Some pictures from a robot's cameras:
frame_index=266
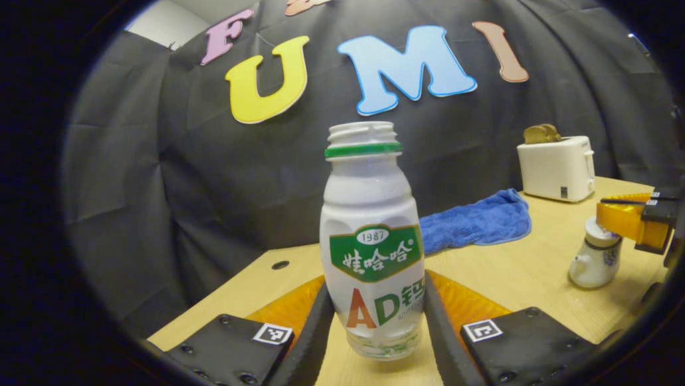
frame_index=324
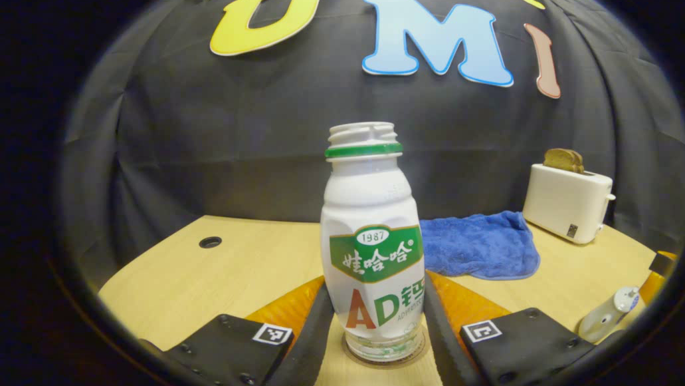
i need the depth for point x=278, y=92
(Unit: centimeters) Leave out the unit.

42.3

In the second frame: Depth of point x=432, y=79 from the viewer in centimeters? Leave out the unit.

38.2

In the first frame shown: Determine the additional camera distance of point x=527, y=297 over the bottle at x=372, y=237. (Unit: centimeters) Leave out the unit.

8.0

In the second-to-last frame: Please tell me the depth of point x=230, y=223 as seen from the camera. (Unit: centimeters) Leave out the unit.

76.9

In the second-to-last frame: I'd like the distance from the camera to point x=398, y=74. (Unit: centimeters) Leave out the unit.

53.6

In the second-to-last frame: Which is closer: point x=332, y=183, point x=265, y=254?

point x=332, y=183

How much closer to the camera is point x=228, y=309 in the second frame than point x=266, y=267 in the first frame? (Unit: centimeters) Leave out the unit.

36.9

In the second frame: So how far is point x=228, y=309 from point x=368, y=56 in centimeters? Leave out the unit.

59.4

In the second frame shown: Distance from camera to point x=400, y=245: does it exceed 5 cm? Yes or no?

Yes

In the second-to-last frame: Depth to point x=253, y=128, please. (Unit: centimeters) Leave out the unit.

67.2

